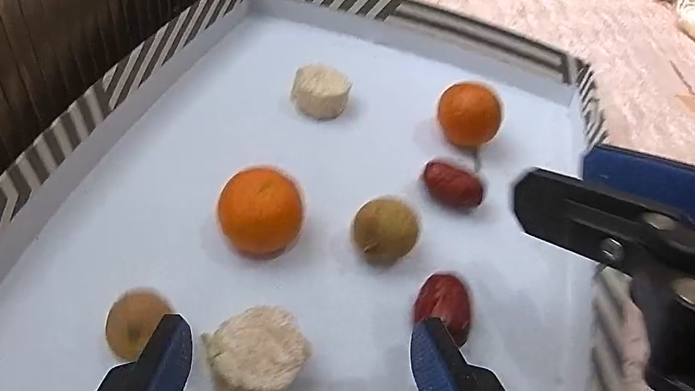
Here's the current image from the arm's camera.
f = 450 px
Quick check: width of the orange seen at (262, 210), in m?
0.030 metres.
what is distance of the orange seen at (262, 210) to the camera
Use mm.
154 millimetres.
